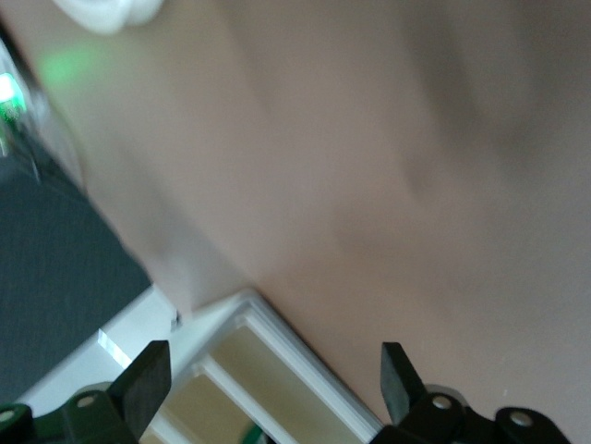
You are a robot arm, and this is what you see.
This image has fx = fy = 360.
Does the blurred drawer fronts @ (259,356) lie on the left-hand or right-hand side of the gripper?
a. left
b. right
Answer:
a. left
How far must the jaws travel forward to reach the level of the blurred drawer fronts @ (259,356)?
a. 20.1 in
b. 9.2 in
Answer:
b. 9.2 in
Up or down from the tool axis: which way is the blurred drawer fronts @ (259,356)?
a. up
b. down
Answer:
b. down
